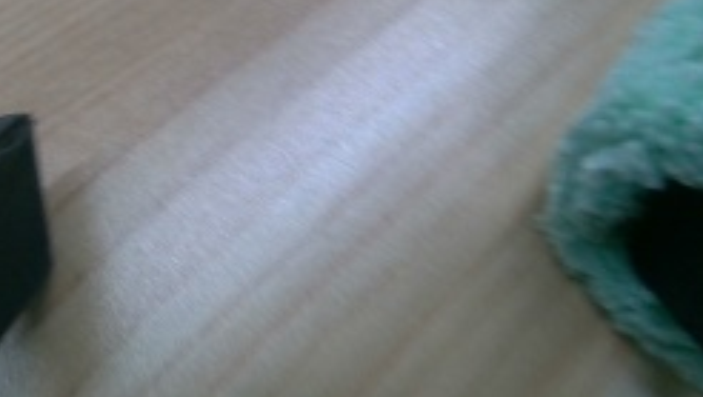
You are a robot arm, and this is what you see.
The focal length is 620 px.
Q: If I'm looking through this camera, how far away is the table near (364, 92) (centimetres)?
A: 10.7 centimetres.
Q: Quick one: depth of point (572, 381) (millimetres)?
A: About 97 millimetres from the camera.
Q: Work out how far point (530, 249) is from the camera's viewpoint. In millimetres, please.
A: 102 millimetres.
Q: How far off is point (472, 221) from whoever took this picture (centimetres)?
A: That's 10.2 centimetres.
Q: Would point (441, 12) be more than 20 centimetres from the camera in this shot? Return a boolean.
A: False
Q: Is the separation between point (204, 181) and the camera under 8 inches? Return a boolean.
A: True
